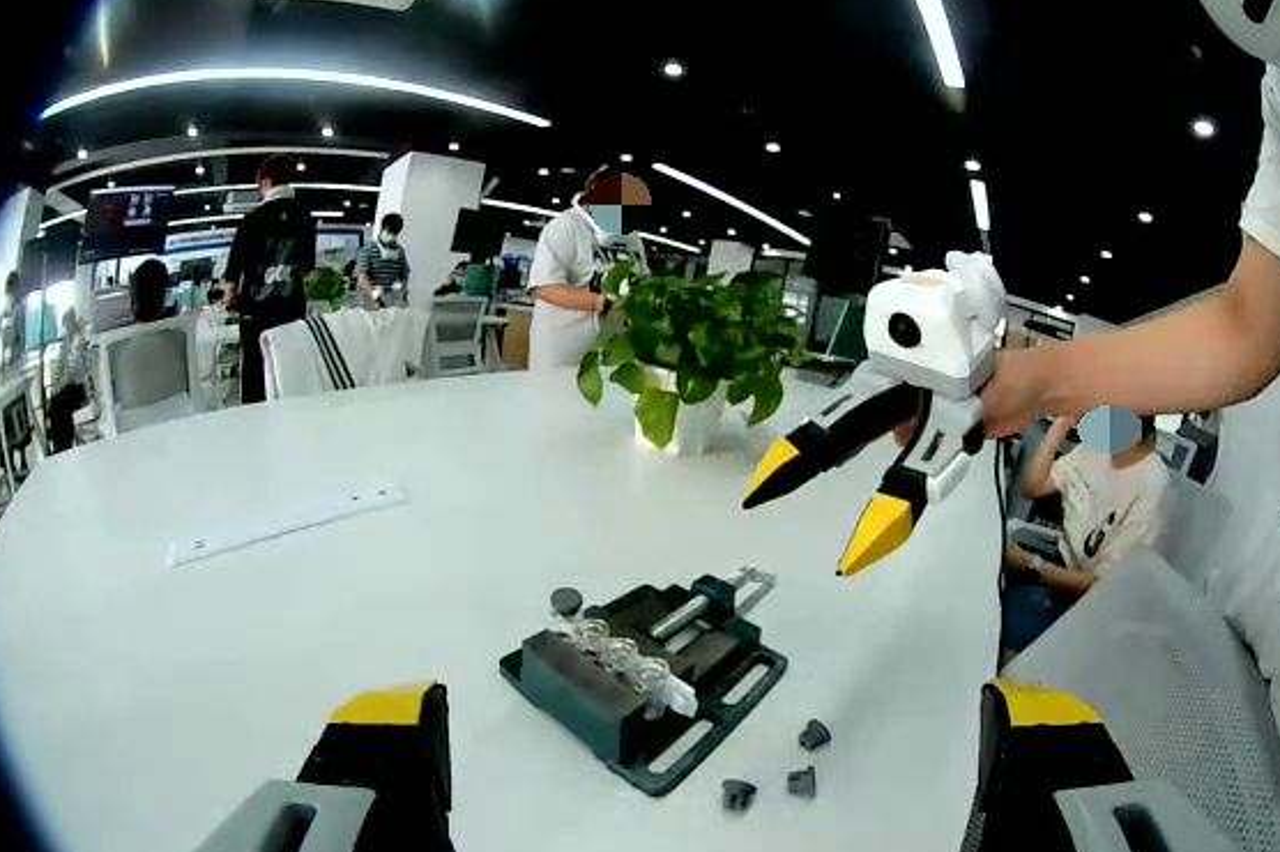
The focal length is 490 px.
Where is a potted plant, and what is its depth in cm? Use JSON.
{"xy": [696, 344], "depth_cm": 66.4}
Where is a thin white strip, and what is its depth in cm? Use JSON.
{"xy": [659, 166], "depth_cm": 470.7}
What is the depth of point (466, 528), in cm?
43.2
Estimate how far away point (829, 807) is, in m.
0.213
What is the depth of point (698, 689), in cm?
27.4
